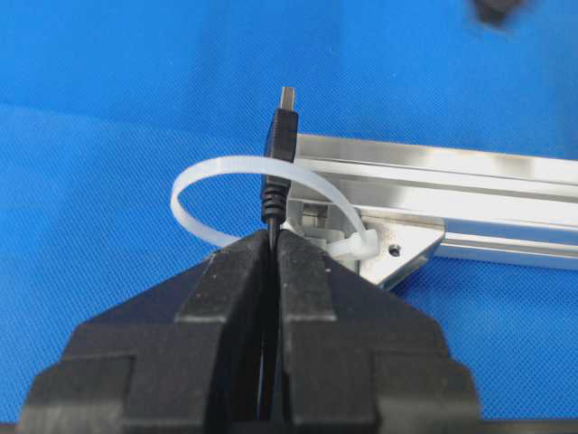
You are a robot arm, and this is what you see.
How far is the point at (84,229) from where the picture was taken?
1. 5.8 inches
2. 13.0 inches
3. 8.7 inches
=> 3. 8.7 inches
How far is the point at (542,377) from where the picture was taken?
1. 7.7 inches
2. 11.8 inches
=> 1. 7.7 inches
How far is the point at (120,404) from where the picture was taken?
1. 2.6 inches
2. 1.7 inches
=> 1. 2.6 inches
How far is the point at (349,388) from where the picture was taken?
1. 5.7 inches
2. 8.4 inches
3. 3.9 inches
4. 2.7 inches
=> 4. 2.7 inches
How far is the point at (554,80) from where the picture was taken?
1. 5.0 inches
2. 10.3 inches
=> 2. 10.3 inches
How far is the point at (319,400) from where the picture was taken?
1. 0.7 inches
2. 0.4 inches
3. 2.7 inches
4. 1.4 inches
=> 3. 2.7 inches
